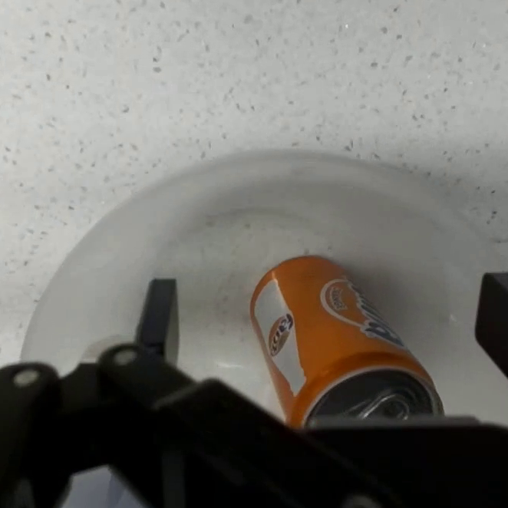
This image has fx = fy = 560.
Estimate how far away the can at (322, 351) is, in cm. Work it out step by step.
Actual size ≈ 5.2 cm
Opposite edges: (269, 370), (389, 328)
Size in the image = sqrt((389 - 269)^2 + (370 - 328)^2) = 127 px
Depth = focal length * actual size / size in the image = 560 * 5.2 / 127 = 22.9 cm
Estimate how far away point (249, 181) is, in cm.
27.6
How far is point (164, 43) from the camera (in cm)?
25.2
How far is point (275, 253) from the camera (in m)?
0.290
